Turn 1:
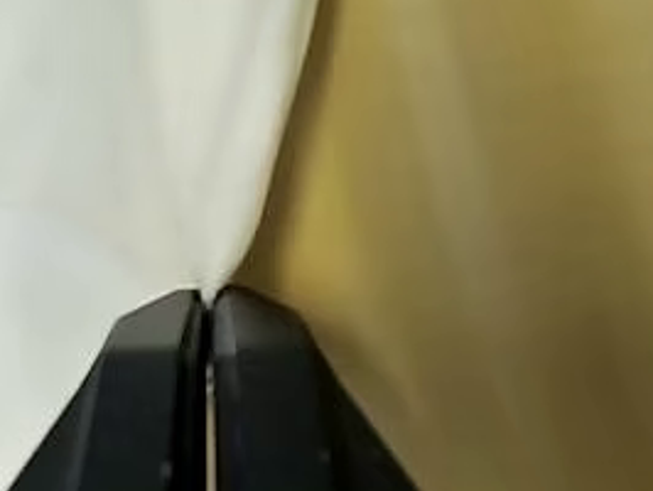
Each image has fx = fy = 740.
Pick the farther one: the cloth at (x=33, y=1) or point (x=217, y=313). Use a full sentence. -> Of the two, the cloth at (x=33, y=1) and point (x=217, y=313), the farther is the cloth at (x=33, y=1).
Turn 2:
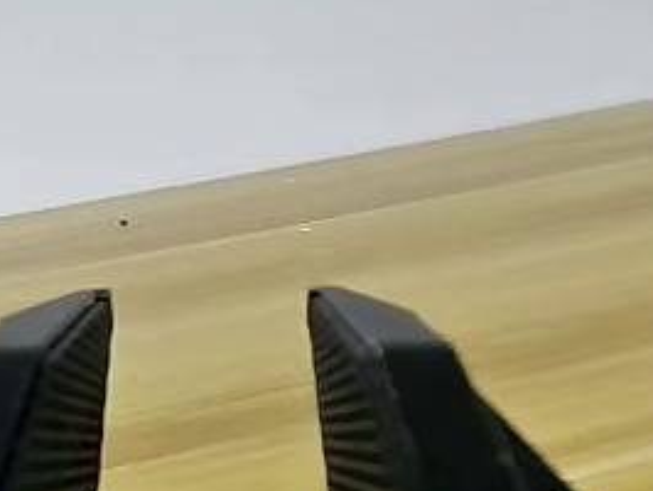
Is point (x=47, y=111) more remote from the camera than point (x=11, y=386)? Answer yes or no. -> yes
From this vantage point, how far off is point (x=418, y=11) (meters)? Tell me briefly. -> Point (x=418, y=11) has a depth from the camera of 0.598 m.
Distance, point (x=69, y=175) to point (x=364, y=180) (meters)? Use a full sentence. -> Measured in 3D, the distance from point (x=69, y=175) to point (x=364, y=180) is 0.228 m.
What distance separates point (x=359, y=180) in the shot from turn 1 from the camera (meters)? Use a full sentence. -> Looking through the camera, point (x=359, y=180) in the shot from turn 1 is about 0.096 m away.
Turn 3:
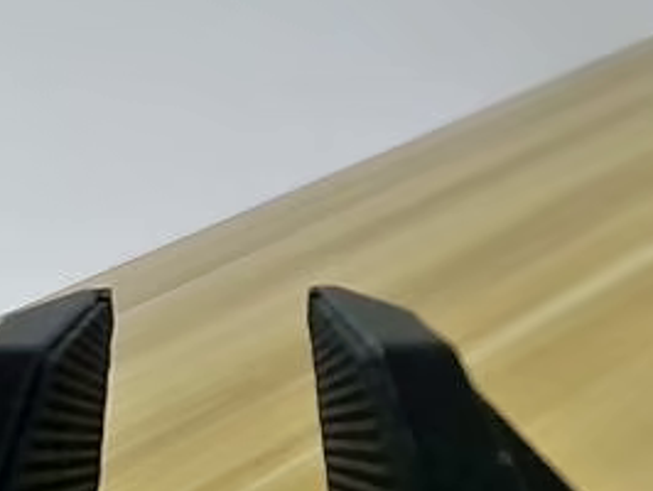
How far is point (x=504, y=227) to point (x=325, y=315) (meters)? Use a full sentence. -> The vector from point (x=504, y=227) to point (x=325, y=315) has a length of 0.446 m.
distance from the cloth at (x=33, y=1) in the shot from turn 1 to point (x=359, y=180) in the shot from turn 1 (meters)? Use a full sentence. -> A straight line from the cloth at (x=33, y=1) in the shot from turn 1 to point (x=359, y=180) in the shot from turn 1 would be 0.089 m long.
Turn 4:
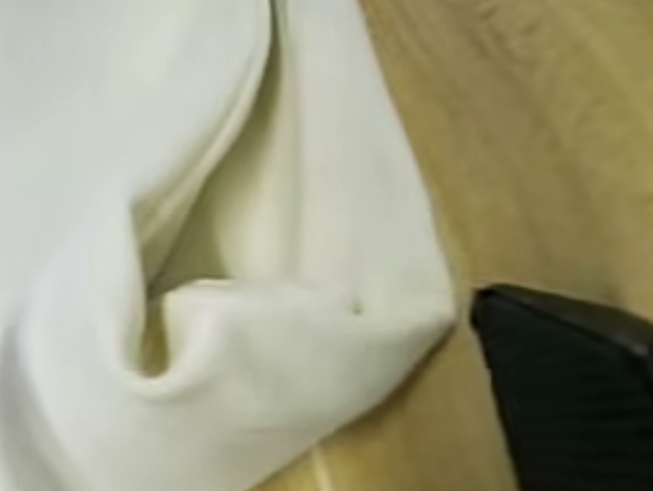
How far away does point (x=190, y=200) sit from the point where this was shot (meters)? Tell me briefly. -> From the lens, point (x=190, y=200) is about 0.132 m away.
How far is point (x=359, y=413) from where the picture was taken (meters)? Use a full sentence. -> The estimated depth of point (x=359, y=413) from the camera is 0.112 m.
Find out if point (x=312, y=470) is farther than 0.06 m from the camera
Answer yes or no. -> yes
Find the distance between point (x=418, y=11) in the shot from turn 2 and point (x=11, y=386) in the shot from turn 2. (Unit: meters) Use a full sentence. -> Point (x=11, y=386) in the shot from turn 2 lies at a distance from point (x=418, y=11) in the shot from turn 2 of about 0.577 m.
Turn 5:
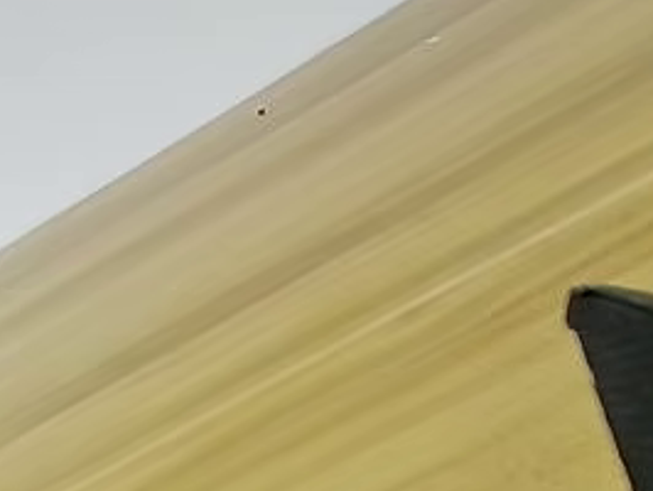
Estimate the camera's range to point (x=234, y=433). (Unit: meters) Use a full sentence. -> The estimated depth of point (x=234, y=433) from the camera is 0.237 m.
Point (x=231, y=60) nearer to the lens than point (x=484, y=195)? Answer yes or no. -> no
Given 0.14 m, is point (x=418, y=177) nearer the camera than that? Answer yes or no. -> no
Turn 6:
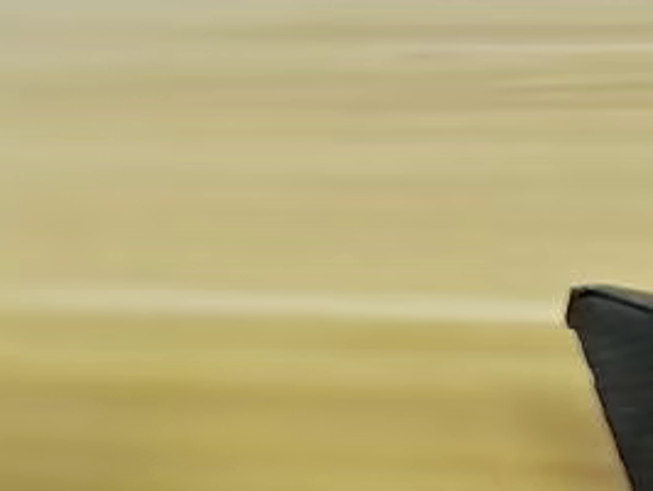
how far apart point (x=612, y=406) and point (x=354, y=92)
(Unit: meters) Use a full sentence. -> A straight line from point (x=612, y=406) to point (x=354, y=92) would be 0.141 m long.
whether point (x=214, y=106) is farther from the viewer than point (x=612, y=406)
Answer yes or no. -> yes
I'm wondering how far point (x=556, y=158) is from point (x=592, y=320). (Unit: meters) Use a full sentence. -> Measured in 3D, the distance from point (x=592, y=320) to point (x=556, y=158) is 0.105 m.
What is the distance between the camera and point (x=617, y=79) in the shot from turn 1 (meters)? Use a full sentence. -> Point (x=617, y=79) in the shot from turn 1 appears at a camera distance of 0.085 m.
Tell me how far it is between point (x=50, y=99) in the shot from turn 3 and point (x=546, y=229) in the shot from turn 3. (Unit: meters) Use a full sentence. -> Taking depth into account, point (x=50, y=99) in the shot from turn 3 and point (x=546, y=229) in the shot from turn 3 are 0.390 m apart.
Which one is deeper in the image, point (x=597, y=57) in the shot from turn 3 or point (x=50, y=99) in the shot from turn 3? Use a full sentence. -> Of the two, point (x=50, y=99) in the shot from turn 3 and point (x=597, y=57) in the shot from turn 3, the farther is point (x=597, y=57) in the shot from turn 3.
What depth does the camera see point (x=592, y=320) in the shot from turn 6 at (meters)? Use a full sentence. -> In camera coordinates, point (x=592, y=320) in the shot from turn 6 has a depth of 0.102 m.
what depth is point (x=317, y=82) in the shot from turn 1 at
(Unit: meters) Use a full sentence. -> Relative to the camera, point (x=317, y=82) in the shot from turn 1 sits at a depth of 0.099 m.
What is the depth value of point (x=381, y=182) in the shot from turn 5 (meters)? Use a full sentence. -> The estimated depth of point (x=381, y=182) in the shot from turn 5 from the camera is 0.347 m.
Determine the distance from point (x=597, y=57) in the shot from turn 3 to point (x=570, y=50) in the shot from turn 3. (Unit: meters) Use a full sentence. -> Point (x=570, y=50) in the shot from turn 3 lies at a distance from point (x=597, y=57) in the shot from turn 3 of about 0.048 m.
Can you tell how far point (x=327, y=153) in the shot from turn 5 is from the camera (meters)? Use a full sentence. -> The camera sees point (x=327, y=153) in the shot from turn 5 at a depth of 0.424 m.
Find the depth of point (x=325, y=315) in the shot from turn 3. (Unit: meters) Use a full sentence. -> Seen from the camera, point (x=325, y=315) in the shot from turn 3 lies at a depth of 0.087 m.
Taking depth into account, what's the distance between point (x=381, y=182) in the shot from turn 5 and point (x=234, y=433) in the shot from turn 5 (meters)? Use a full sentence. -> A string stretched from point (x=381, y=182) in the shot from turn 5 to point (x=234, y=433) in the shot from turn 5 would measure 0.151 m.
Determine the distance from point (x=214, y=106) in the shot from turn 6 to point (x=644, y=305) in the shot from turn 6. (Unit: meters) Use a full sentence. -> Taking depth into account, point (x=214, y=106) in the shot from turn 6 and point (x=644, y=305) in the shot from turn 6 are 0.143 m apart.
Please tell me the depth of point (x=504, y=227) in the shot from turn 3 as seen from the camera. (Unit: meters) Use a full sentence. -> From where the picture was taken, point (x=504, y=227) in the shot from turn 3 is about 0.518 m away.
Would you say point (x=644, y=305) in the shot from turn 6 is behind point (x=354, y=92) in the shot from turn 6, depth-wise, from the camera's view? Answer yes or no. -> no
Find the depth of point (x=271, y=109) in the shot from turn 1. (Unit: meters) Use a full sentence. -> Seen from the camera, point (x=271, y=109) in the shot from turn 1 lies at a depth of 0.099 m.
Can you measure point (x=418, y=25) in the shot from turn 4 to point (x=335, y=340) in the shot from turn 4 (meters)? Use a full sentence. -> The distance from point (x=418, y=25) in the shot from turn 4 to point (x=335, y=340) in the shot from turn 4 is 0.054 m.
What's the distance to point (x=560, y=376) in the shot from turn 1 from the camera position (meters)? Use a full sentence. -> Point (x=560, y=376) in the shot from turn 1 appears at a camera distance of 0.083 m.
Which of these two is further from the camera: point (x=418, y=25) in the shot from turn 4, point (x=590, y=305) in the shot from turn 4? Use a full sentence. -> Seen from the camera, of point (x=418, y=25) in the shot from turn 4 and point (x=590, y=305) in the shot from turn 4 the further one is point (x=418, y=25) in the shot from turn 4.
